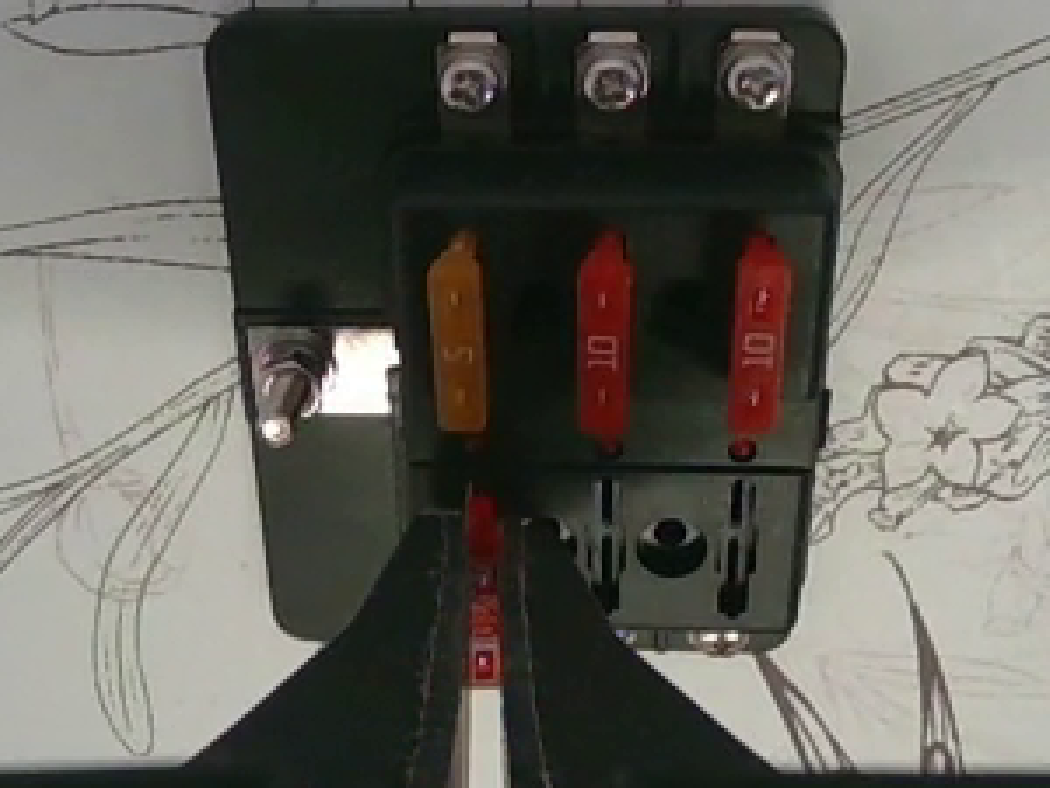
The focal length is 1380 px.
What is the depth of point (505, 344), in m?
0.150
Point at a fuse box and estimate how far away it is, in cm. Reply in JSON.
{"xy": [530, 239], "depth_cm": 14.5}
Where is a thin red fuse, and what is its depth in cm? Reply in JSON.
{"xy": [610, 281], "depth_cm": 14.0}
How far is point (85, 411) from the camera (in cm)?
18.1
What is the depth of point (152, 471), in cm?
18.4
